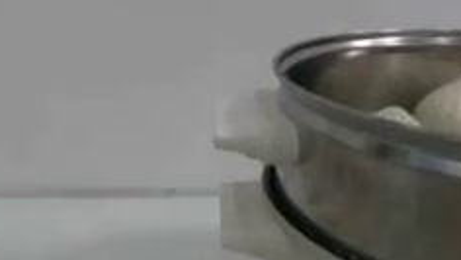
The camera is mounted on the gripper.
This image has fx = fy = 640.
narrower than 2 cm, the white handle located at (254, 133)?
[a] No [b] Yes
[a] No
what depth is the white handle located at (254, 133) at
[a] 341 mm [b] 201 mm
[a] 341 mm
